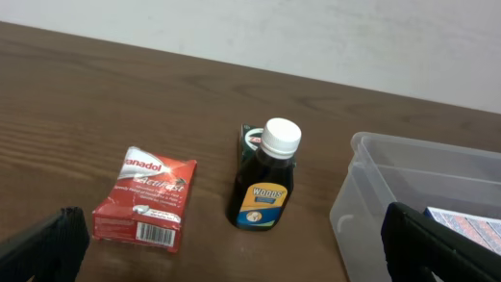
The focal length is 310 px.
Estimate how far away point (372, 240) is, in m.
0.240
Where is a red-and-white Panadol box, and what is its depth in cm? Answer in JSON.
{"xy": [138, 216], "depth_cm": 24.5}
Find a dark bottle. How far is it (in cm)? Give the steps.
Position in the image: (264, 177)
Edge pixels: (242, 164), (293, 188)
Size in pixels = √((293 − 242)² + (188 − 164)²) = 56 px
True size ≈ 4.8 cm
Distance from the camera = focal length × true size / size in pixels = 310 × 4.8 / 56 = 26.6 cm
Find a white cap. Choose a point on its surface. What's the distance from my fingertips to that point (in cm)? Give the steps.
Where the fingertips would meet: at (224, 221), depth ≈ 9.5 cm
White cap: at (281, 135), depth ≈ 24.5 cm
Forward = object depth − fingertip depth = 24.5 − 9.5 = 15.0 cm
Right of the fingertips ≈ 4.3 cm
Down from the fingertips ≈ -1.5 cm
Straight-line distance = √(forward² + right² + down²) = √(15.0² + 4.3² + (-1.5)²) = 15.7 cm
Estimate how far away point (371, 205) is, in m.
0.248
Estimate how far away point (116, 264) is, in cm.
24.5
